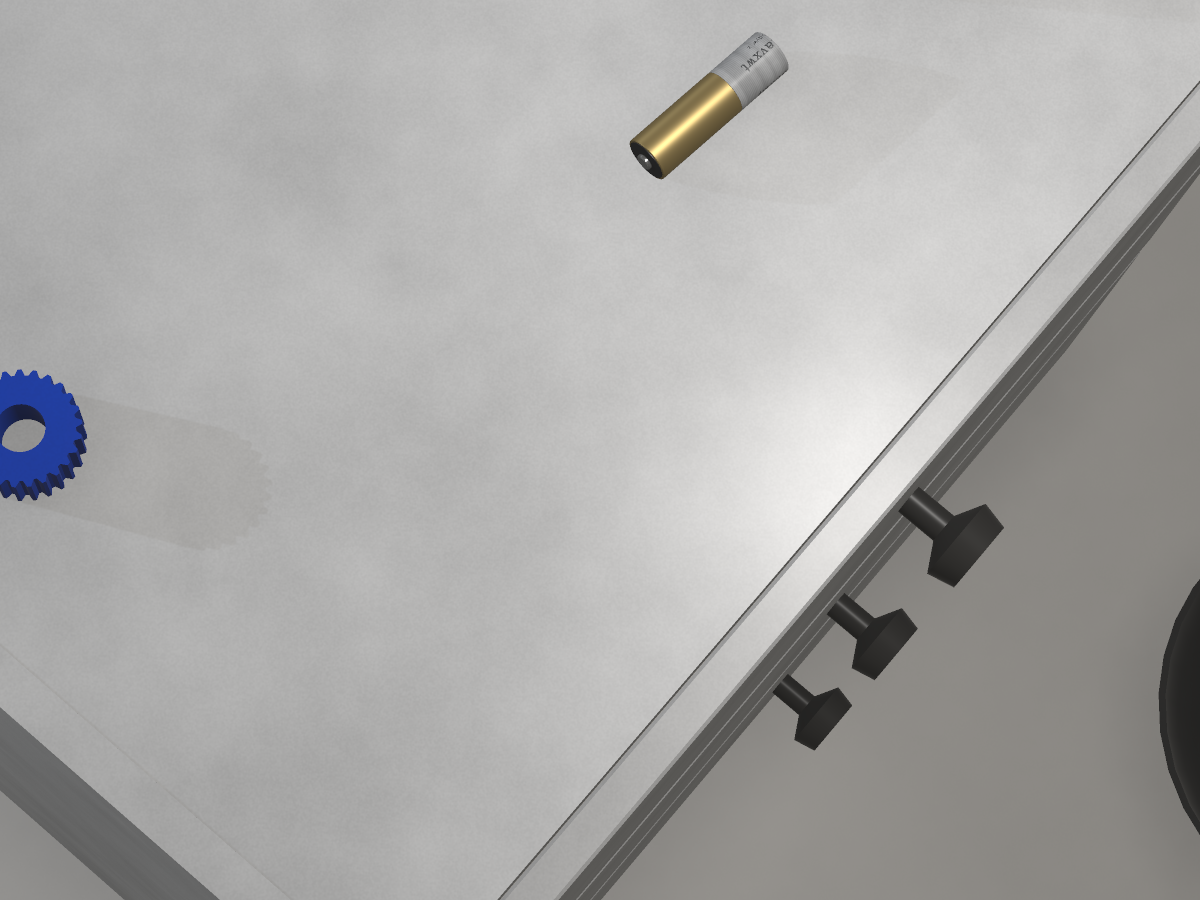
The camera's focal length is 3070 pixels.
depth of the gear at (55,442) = 82.9 cm
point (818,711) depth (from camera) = 122.7 cm
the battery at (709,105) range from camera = 86.9 cm
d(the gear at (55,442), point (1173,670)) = 62.0 cm
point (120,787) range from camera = 82.1 cm
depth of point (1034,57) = 89.5 cm
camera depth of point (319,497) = 84.6 cm
